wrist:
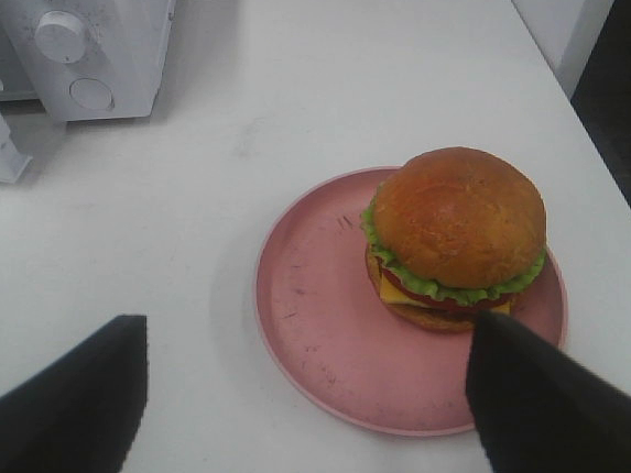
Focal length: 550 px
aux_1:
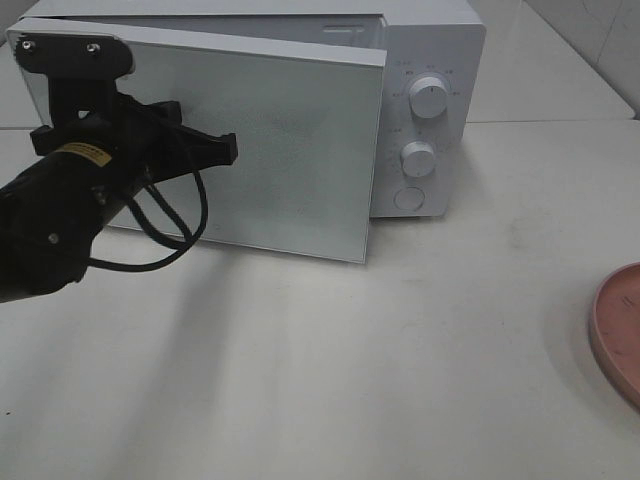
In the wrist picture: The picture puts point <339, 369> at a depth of 36.4 cm.
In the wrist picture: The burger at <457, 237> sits 32.0 cm from the camera.
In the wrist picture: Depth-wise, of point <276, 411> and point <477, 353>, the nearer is point <477, 353>.
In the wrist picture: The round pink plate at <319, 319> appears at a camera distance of 38.5 cm.
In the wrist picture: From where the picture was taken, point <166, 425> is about 35.0 cm away.
